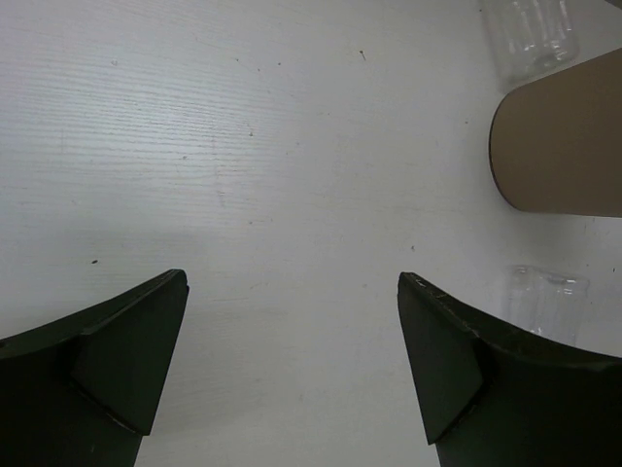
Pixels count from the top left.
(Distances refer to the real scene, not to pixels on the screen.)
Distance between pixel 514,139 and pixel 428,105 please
4.4 inches
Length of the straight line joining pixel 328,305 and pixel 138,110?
9.0 inches
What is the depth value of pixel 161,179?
11.4 inches
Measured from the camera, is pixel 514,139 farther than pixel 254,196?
Yes
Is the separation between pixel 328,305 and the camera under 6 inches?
No
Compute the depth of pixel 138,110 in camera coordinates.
11.0 inches
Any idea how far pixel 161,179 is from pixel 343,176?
6.4 inches
